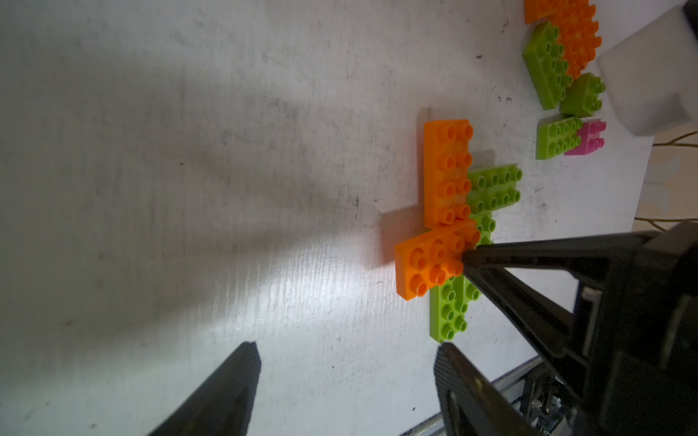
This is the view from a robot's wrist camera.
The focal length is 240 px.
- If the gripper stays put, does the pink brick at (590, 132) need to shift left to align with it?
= yes
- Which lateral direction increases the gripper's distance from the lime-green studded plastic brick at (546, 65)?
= left
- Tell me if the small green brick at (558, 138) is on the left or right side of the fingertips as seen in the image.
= right
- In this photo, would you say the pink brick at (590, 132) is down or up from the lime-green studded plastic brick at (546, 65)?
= down
